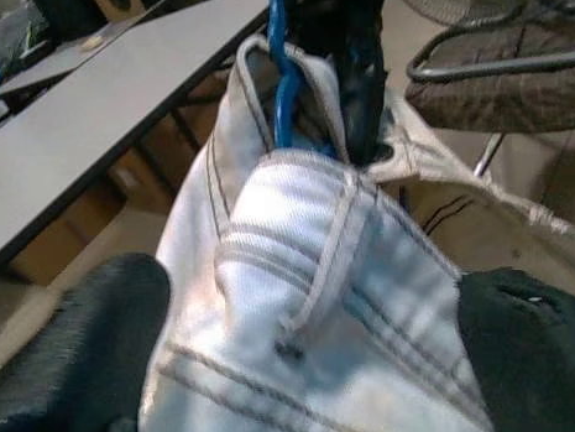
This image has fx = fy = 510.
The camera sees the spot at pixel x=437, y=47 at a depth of 1.145 m.
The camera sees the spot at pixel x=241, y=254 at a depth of 0.116 m.
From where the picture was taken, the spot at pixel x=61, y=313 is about 0.072 m away.
